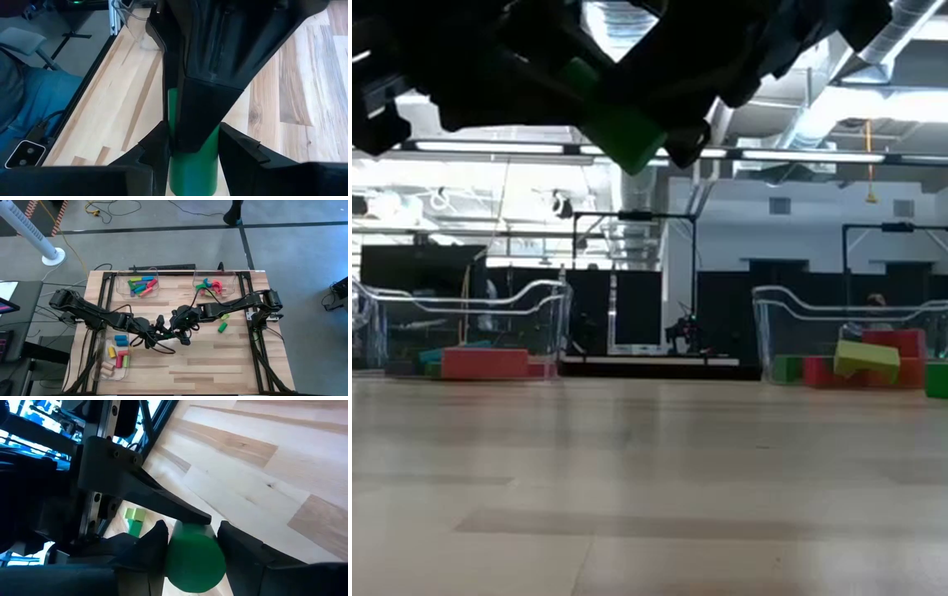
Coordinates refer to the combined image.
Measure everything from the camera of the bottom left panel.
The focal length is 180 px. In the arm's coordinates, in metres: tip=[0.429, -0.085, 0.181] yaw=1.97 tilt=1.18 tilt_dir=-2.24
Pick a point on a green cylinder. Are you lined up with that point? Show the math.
Green cylinder: pixel (187, 549)
Going straight down, the gripper lands at: (192, 530)
Offset right in the image ≈ 0.011 m, ignoring height (the point only appears left of the landing spot because of the viewpoint)
Offset up in the image ≈ -0.019 m
Image right, in the arm's axes = (cos(yaw), sin(yaw)) = (cos(1.97), sin(1.97)) = (-0.389, 0.921)
Image up, in the arm's axes = (-sin(yaw), cos(yaw)) = (-0.921, -0.389)
Move = offset right * image right + offset up * image up = 0.011 * (-0.389, 0.921) + (-0.019) * (-0.921, -0.389) = (0.013, 0.018) m
Goal = tip + move = (0.429, -0.085) + (0.013, 0.018) = (0.442, -0.067) m
Distance to move = sqrt(0.013^2 + 0.018^2) = 0.022 m
Lined up (within 0.02 m)? 0.022 >= 0.02, so no
